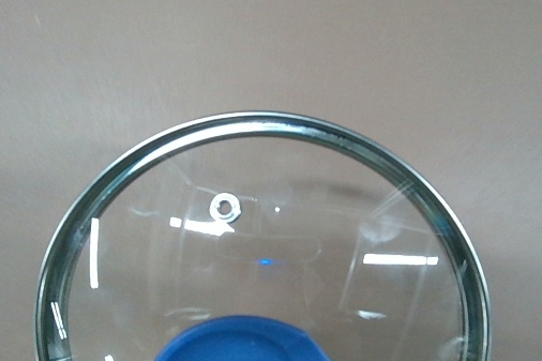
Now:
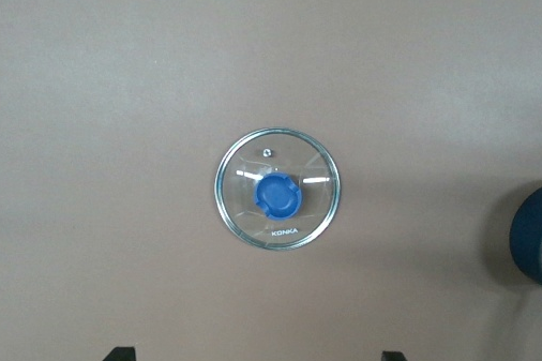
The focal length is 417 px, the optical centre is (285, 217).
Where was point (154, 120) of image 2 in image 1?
[20, 137]
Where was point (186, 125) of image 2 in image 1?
[86, 155]
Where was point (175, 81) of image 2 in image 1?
[73, 65]
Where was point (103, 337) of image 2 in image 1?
out of view
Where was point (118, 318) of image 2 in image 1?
out of view
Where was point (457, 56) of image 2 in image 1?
out of view
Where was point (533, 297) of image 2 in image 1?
out of view
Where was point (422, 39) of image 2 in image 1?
out of view
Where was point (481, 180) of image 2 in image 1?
out of view
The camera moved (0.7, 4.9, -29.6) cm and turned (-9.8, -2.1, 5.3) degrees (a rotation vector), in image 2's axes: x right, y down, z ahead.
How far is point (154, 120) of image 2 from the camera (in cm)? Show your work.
Same point in image 1: (20, 137)
Lens distortion: small
With the camera's turn undone = (20, 137) rotated by (9.8, 2.1, -5.3) degrees = (20, 88)
Disparity in x = 20 - 154 = -134 px
Pixels from centre = 20 - 285 = -265 px
Depth = (focal length · move right - pixels from centre · move ahead) / disparity = (417 · 0.7 - (-265) · (-29.6)) / (-134) = (291.9 - 7844) / (-134) = -7552.1 / (-134) = 56.4 cm
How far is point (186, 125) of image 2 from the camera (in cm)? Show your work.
Same point in image 1: (86, 155)
Lens distortion: small
With the camera's turn undone = (86, 155) rotated by (9.8, 2.1, -5.3) degrees = (89, 100)
Disparity in x = 89 - 186 = -97 px
Pixels from centre = 89 - 285 = -196 px
Depth = (focal length · move right - pixels from centre · move ahead) / disparity = (417 · 0.7 - (-196) · (-29.6)) / (-97) = (291.9 - 5801.6) / (-97) = -5509.7 / (-97) = 56.8 cm
